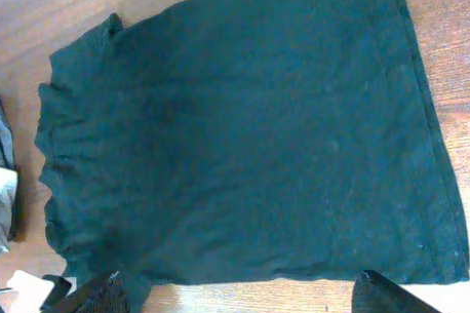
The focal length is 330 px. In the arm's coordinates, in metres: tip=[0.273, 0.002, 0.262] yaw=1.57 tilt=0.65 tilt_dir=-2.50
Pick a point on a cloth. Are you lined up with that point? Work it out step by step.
Cloth: pixel (239, 143)
Going straight down, the gripper lands at: (350, 220)
Error right in the picture ≈ -0.125 m
Error up in the picture ≈ 0.087 m
Picture right, in the arm's axes = (cos(yaw), sin(yaw)) = (cos(1.57), sin(1.57)) = (0.001, 1.000)
Picture up, in the arm's axes = (-sin(yaw), cos(yaw)) = (-1.000, 0.001)
Move = error right * picture right + error up * picture up = -0.125 * (0.001, 1.000) + 0.087 * (-1.000, 0.001) = (-0.087, -0.125) m
Goal = tip + move = (0.273, 0.002) + (-0.087, -0.125) = (0.186, -0.123) m
Length of the move = sqrt((-0.087)^2 + (-0.125)^2) = 0.152 m
Lined up (within 0.02 m)? 0.152 >= 0.02, so no
